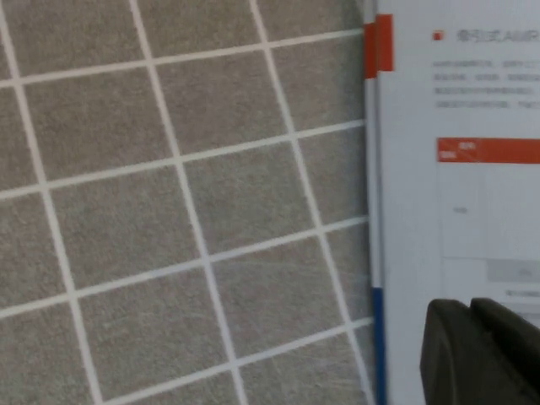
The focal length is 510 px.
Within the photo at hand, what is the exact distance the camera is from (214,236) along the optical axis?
0.23m

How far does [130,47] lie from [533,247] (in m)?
0.22

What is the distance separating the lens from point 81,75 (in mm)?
235

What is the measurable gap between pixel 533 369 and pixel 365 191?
17.6 cm

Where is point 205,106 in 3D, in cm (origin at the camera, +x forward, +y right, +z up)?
(24.6, -3.0, 5.0)

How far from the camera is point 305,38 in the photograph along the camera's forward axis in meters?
0.27

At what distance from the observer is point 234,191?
0.24 m

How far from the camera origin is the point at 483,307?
105 mm

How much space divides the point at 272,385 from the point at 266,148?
0.362 ft

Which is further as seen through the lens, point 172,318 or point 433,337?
point 172,318

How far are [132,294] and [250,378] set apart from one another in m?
0.06

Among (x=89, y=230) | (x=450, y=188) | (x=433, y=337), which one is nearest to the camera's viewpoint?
(x=433, y=337)

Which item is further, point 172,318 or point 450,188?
point 450,188

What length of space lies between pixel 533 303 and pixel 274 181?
138 millimetres

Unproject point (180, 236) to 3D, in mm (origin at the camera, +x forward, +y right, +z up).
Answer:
(232, -39, -12)

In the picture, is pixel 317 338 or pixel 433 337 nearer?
pixel 433 337

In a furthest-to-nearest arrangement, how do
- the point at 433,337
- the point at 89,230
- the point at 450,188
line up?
1. the point at 450,188
2. the point at 89,230
3. the point at 433,337

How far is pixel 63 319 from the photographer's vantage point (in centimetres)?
21.4

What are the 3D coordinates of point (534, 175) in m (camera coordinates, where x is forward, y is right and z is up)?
(0.253, 0.131, 0.017)

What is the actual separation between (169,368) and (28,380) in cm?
5.6

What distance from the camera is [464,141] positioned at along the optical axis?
0.25m

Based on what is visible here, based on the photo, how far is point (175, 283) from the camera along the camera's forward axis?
0.745 feet
